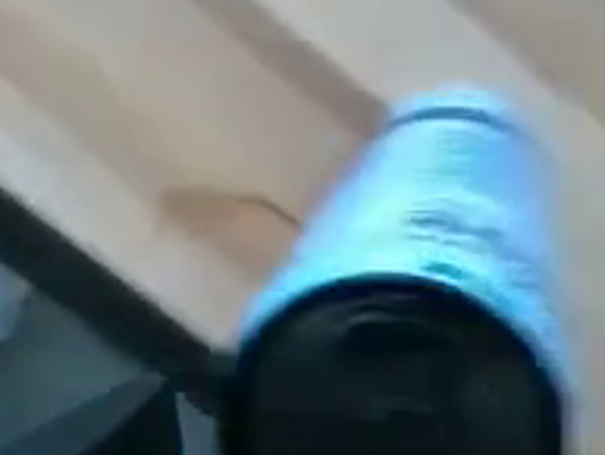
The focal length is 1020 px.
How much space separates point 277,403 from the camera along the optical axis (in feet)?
0.514

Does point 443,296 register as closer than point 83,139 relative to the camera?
Yes

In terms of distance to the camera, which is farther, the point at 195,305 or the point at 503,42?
the point at 195,305

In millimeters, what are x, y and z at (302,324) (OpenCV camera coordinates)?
(1, 14, 152)

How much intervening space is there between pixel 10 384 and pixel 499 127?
4.198 feet

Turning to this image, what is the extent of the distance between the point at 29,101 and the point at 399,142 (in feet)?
0.443

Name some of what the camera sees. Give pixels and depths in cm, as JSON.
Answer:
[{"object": "white can", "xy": [396, 346], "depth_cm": 15.0}]

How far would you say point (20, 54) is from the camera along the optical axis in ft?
1.038

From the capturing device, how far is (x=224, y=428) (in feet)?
0.533

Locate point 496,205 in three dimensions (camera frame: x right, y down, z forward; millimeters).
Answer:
(36, -4, 186)

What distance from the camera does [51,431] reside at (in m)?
0.094

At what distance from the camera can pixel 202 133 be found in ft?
1.024

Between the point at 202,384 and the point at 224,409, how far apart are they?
0.179 meters

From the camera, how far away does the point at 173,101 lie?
311mm

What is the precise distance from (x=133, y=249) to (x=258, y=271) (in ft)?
0.129

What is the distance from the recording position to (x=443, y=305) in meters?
0.147

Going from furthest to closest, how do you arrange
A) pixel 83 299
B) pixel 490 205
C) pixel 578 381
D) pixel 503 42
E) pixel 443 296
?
pixel 83 299 > pixel 578 381 > pixel 503 42 > pixel 490 205 > pixel 443 296

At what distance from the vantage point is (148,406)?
10.1cm
